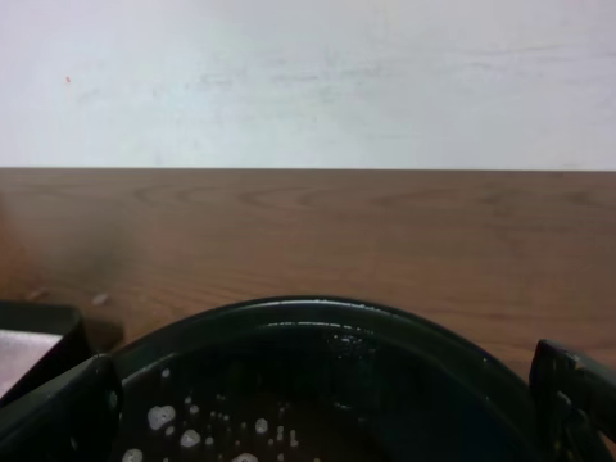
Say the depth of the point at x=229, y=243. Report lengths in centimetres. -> The depth is 48.9 centimetres.
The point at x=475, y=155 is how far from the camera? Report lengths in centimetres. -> Somewhere near 56.6 centimetres.
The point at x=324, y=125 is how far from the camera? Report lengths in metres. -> 0.615 metres from the camera.
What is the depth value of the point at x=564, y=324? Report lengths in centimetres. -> 31.7 centimetres, roughly.
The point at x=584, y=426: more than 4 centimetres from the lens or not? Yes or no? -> Yes.
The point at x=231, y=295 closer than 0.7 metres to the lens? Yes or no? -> Yes.
